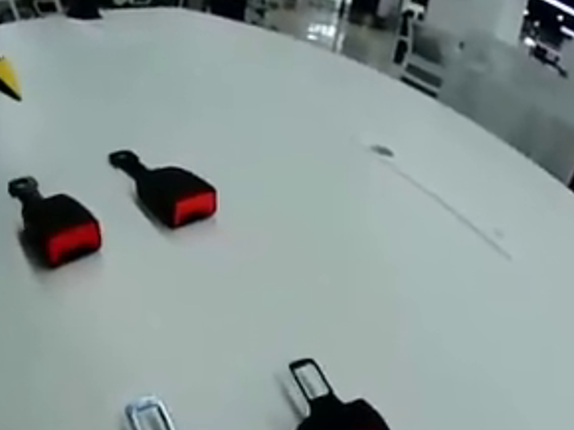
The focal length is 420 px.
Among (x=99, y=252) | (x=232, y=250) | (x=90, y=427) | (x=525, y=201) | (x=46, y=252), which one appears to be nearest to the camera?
(x=90, y=427)

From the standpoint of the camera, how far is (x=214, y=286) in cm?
31.2

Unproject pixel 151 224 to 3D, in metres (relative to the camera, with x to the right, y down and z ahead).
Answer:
(-0.119, 0.007, 0.356)

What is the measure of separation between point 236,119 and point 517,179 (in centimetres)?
57.2

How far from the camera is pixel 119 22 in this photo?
1.24 m

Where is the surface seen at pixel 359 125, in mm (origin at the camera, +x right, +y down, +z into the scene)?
(129, -155, 711)

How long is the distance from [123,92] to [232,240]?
0.42m

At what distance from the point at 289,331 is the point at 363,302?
7.8 centimetres

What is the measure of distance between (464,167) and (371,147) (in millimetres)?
194

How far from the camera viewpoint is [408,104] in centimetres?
96.6

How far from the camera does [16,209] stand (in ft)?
1.10

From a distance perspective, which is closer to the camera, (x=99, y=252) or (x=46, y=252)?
(x=46, y=252)

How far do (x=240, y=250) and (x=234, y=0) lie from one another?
18.603ft

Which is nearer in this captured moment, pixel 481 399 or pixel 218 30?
pixel 481 399

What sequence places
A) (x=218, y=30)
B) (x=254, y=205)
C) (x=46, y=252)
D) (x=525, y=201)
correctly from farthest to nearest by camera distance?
1. (x=218, y=30)
2. (x=525, y=201)
3. (x=254, y=205)
4. (x=46, y=252)

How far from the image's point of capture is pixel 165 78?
733 millimetres

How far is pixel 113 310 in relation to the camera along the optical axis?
0.27 meters

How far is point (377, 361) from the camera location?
0.955ft

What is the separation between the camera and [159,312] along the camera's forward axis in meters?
0.28

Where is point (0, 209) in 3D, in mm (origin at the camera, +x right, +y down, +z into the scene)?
(-266, -17, 332)

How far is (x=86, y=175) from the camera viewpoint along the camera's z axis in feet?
1.33

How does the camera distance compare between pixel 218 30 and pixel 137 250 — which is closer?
pixel 137 250

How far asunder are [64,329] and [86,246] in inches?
2.91
